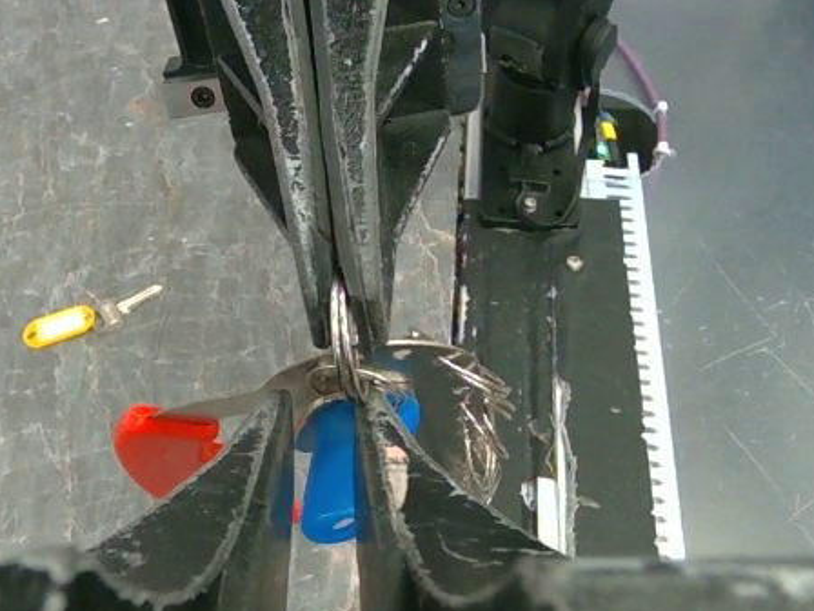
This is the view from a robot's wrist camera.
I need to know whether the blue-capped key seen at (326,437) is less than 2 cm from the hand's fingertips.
Yes

